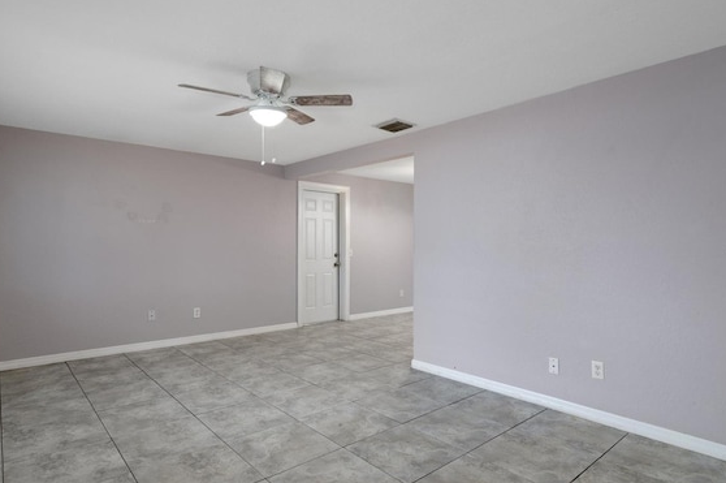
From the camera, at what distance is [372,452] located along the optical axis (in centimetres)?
252

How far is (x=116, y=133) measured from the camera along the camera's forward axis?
444 cm

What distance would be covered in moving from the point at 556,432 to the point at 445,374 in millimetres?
1290

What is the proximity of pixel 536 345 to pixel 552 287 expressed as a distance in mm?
496

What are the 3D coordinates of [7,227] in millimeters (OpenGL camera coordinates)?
(-3628, 144, -4160)

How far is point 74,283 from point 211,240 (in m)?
1.60

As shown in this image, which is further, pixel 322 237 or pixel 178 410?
pixel 322 237

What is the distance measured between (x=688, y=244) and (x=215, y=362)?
14.1ft

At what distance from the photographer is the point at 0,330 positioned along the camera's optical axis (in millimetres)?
4095

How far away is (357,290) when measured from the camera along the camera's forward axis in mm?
7065

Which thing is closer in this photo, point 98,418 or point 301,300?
point 98,418

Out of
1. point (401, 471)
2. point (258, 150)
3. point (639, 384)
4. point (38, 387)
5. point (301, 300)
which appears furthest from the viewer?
point (301, 300)

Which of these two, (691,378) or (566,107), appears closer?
(691,378)

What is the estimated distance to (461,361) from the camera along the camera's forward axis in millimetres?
3878

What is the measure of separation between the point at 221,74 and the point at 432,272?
2564mm

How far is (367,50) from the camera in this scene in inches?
101

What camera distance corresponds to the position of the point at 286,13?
7.08ft

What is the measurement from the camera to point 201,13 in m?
2.16

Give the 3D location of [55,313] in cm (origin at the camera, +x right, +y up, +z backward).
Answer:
(-332, -77, -439)

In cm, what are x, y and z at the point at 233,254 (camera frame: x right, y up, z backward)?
(-180, -18, -572)

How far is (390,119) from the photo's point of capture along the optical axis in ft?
12.9

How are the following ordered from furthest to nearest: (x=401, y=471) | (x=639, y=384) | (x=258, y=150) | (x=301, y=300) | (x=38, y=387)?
(x=301, y=300)
(x=258, y=150)
(x=38, y=387)
(x=639, y=384)
(x=401, y=471)

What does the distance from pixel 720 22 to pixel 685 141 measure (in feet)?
2.21
